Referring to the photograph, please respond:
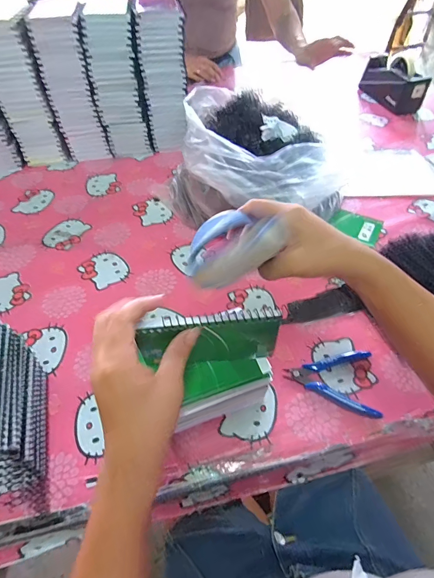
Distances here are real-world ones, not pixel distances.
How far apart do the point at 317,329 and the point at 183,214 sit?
33.4cm

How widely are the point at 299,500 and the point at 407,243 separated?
432 mm

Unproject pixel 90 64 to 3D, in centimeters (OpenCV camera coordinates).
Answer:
(-25.1, -44.7, 65.6)

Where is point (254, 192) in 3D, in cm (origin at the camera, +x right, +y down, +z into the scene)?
(5.9, -15.5, 54.1)

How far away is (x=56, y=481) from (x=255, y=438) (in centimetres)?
23.2

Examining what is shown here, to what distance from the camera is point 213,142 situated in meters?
0.522

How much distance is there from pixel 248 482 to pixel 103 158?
2.386 ft

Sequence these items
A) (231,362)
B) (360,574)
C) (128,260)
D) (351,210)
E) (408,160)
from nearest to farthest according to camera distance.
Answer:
(360,574)
(231,362)
(128,260)
(351,210)
(408,160)

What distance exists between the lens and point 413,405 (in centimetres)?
44.6

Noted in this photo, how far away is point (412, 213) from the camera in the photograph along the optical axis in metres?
0.671

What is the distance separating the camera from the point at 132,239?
2.114 feet

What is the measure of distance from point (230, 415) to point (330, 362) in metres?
0.154

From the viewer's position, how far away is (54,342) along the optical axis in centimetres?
51.4

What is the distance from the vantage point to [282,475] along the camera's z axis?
462 mm

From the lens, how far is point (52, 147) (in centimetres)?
77.2

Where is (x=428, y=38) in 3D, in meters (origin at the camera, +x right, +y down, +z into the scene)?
(1.243, -1.474, 1.926)

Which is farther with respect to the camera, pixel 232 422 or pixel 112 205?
pixel 112 205

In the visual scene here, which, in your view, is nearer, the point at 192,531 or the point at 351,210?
the point at 192,531

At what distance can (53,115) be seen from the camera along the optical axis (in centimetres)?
72.3

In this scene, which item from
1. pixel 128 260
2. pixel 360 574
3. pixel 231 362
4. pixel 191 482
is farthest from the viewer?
pixel 128 260

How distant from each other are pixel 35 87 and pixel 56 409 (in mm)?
621

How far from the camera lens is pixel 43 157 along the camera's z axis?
2.592ft

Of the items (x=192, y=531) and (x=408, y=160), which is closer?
(x=192, y=531)
